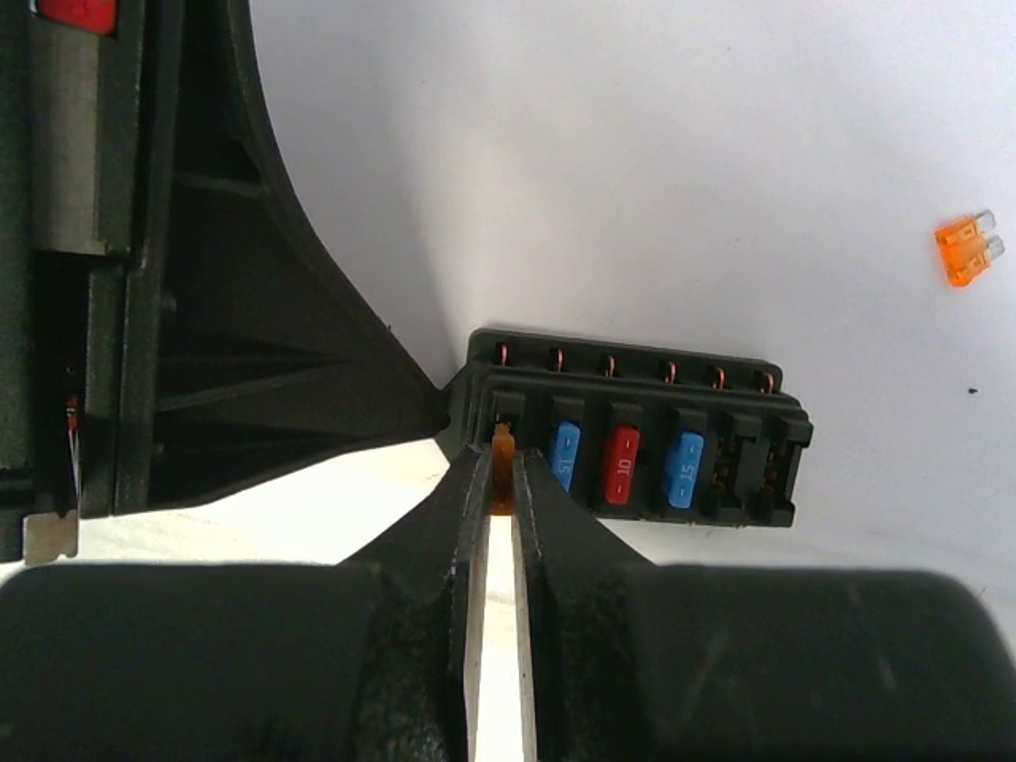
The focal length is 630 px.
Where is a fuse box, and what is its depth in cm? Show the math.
Position in the image: (658, 435)
Endpoints: (451, 413), (800, 451)
Apparent size = √((800 - 451)² + (451 - 413)²) = 351 px
Actual size ≈ 9.4 cm
Distance from the camera = focal length × actual size / apparent size = 630 × 9.4 / 351 = 16.9 cm
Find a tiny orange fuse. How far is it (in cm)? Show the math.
Position in the image: (969, 250)
Endpoints: (961, 219), (980, 273)
Apparent size = √((980 - 961)² + (273 - 219)²) = 57 px
Actual size ≈ 1.8 cm
Distance from the camera = focal length × actual size / apparent size = 630 × 1.8 / 57 = 19.9 cm
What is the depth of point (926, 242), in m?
0.19
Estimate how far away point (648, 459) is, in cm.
16.3
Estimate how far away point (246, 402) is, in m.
0.13
